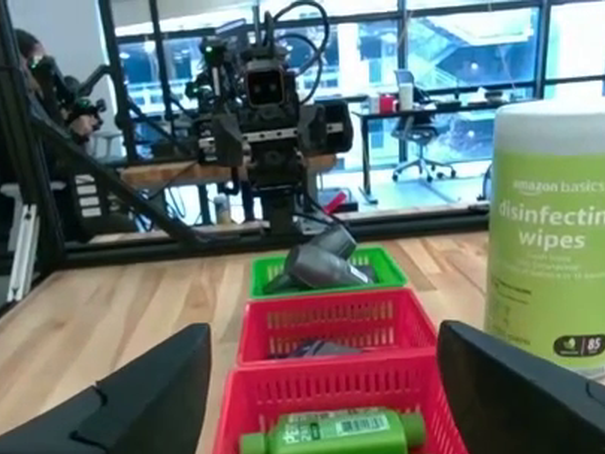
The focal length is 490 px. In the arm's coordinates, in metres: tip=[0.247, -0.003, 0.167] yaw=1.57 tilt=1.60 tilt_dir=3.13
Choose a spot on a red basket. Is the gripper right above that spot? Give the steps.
Red basket: at (277, 389)
Going straight down, the gripper lands: below the picture
Offset right in the picture ≈ -0.035 m
Offset up in the picture ≈ 0.204 m
Picture right, in the arm's axes = (cos(yaw), sin(yaw)) = (cos(1.57), sin(1.57)) = (0.001, 1.000)
Picture up, in the arm's axes = (-sin(yaw), cos(yaw)) = (-1.000, 0.001)
Move = offset right × picture right + offset up × picture up = -0.035 × (0.001, 1.000) + 0.204 × (-1.000, 0.001) = (-0.204, -0.035) m
New position = tip + move = (0.247, -0.003) + (-0.204, -0.035) = (0.043, -0.038) m
Length of the move = √((-0.204)² + (-0.035)²) = 0.207 m
Lined up (within 0.02 m)? 0.207 ≥ 0.02, so no
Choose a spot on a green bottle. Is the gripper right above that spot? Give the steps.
Green bottle: at (332, 441)
Going straight down, the gripper lands: below the picture
Offset right in the picture ≈ -0.001 m
Offset up in the picture ≈ 0.137 m
Picture right, in the arm's axes = (cos(yaw), sin(yaw)) = (cos(1.57), sin(1.57)) = (0.001, 1.000)
Picture up, in the arm's axes = (-sin(yaw), cos(yaw)) = (-1.000, 0.001)
Move = offset right × picture right + offset up × picture up = -0.001 × (0.001, 1.000) + 0.137 × (-1.000, 0.001) = (-0.137, -0.001) m
New position = tip + move = (0.247, -0.003) + (-0.137, -0.001) = (0.110, -0.004) m
Length of the move = √((-0.137)² + (-0.001)²) = 0.137 m
Lined up (within 0.02 m)? 0.137 ≥ 0.02, so no
